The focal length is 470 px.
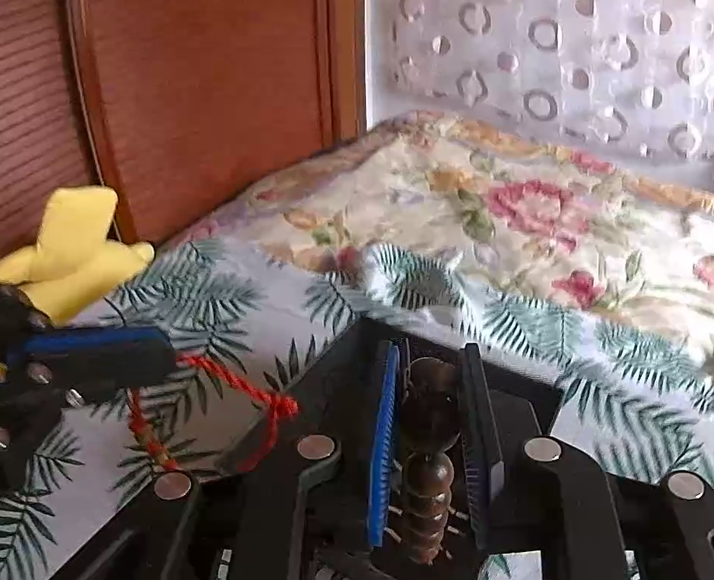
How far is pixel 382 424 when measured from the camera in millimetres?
92

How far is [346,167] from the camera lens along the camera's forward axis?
3.660 feet

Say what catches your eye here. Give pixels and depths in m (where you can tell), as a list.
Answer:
- dark wooden bead bracelet [430, 481]
- black jewelry box [347, 339]: 0.270 m
- red braided cord [236, 387]

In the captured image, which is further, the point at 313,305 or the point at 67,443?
the point at 313,305

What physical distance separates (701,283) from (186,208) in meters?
1.128

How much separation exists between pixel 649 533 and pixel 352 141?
53.02 inches

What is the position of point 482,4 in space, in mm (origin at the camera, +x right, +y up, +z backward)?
(506, 1223, -1680)

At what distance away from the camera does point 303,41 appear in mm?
1131

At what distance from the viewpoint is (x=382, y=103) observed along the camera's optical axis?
2257 millimetres

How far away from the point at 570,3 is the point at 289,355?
185.8 cm

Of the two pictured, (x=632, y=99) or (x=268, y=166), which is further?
(x=632, y=99)

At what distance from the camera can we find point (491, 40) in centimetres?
175.7

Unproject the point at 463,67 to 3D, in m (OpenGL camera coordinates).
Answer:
(0.463, 1.008, -1.905)

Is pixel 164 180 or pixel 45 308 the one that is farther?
pixel 164 180

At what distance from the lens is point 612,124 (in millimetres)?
1651

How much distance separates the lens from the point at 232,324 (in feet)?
1.197

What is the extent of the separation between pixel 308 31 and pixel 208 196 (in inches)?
20.62

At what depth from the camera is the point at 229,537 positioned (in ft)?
0.236
